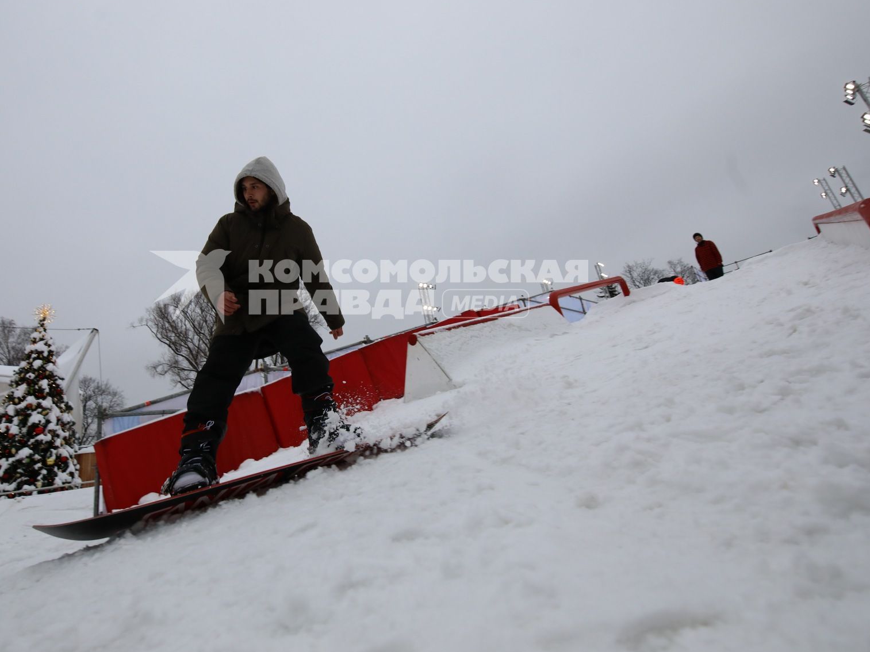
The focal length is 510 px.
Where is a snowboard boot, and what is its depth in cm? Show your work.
Pixel: (195, 461)
Edge pixels: (177, 494), (213, 422)
Size in the image = √((213 − 177)² + (494 − 422)²) = 80 px
Real size ≈ 33.5 cm
Distance from the camera = focal length × real size / size in the image = 510 × 33.5 / 80 = 213.6 cm
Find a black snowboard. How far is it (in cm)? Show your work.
Pixel: (223, 490)
Edge pixels: (37, 529), (445, 413)
Size in the image = √((445 − 37)² + (529 − 413)²) = 424 px
Real size ≈ 152.5 cm
Distance from the camera = focal length × real size / size in the image = 510 × 152.5 / 424 = 183.4 cm
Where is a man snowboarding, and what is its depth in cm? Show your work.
Pixel: (257, 318)
Edge pixels: (211, 484), (273, 166)
Size in the image = √((273 − 211)² + (484 − 166)²) = 324 px
Real size ≈ 156.3 cm
Distance from the camera = focal length × real size / size in the image = 510 × 156.3 / 324 = 246.0 cm
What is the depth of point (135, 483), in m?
3.58
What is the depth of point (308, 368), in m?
2.39
